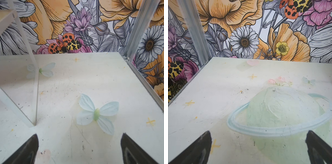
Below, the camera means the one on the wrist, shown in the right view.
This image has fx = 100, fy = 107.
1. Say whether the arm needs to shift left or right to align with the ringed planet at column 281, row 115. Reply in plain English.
For alignment with the ringed planet at column 281, row 115, the direction of travel is right.
